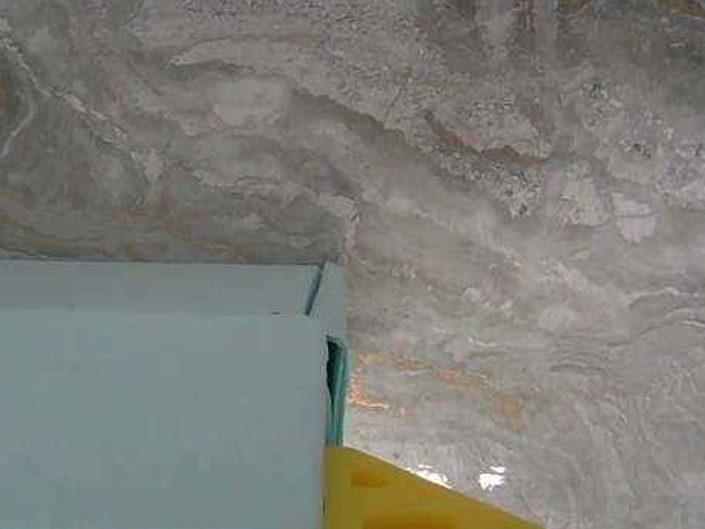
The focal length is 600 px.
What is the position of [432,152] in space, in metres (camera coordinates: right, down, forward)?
(0.025, -0.035, 0.188)

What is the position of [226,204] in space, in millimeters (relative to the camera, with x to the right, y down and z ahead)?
(-41, -19, 189)

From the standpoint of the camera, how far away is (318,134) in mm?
187

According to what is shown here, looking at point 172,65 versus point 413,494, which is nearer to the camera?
point 413,494

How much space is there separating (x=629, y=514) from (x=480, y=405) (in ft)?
0.20

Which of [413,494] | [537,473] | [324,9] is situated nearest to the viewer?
[413,494]

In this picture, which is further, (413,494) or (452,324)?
(452,324)

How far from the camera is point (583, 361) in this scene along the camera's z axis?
198mm

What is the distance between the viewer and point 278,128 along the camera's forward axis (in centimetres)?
18.6

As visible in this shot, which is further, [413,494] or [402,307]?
[402,307]

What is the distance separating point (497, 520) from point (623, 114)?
15.4 cm

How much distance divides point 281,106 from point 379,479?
13.3cm

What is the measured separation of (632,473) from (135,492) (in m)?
0.18

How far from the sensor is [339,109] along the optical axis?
186 mm

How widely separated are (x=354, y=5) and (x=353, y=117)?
0.03 meters

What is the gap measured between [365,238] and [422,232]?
0.02m

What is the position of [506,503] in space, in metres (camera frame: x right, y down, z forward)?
(0.051, 0.080, 0.203)

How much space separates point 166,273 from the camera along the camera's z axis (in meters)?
0.18

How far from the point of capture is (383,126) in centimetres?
18.7

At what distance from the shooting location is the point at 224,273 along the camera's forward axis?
18.0cm

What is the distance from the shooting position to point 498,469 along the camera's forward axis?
202mm

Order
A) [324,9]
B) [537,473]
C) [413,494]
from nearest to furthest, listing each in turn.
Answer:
[413,494] < [324,9] < [537,473]

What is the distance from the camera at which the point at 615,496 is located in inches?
8.01
